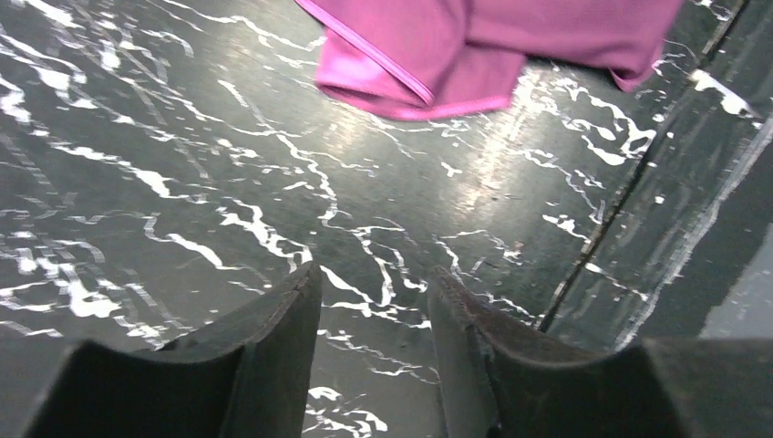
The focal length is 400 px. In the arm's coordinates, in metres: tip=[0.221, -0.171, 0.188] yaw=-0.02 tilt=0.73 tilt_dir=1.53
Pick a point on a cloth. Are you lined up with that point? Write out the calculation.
Cloth: at (422, 59)
Going straight down, the gripper lands at: (372, 211)
Offset right in the picture ≈ 0.038 m
Offset up in the picture ≈ 0.119 m
Picture right, in the arm's axes = (cos(yaw), sin(yaw)) = (cos(-0.02), sin(-0.02)) = (1.000, -0.020)
Picture up, in the arm's axes = (-sin(yaw), cos(yaw)) = (0.020, 1.000)
Move = offset right · picture right + offset up · picture up = 0.038 · (1.000, -0.020) + 0.119 · (0.020, 1.000) = (0.040, 0.118) m
Goal = tip + move = (0.221, -0.171) + (0.040, 0.118) = (0.261, -0.053) m
Distance to move = √(0.040² + 0.118²) = 0.125 m
Lined up (within 0.02 m)? 0.125 ≥ 0.02, so no
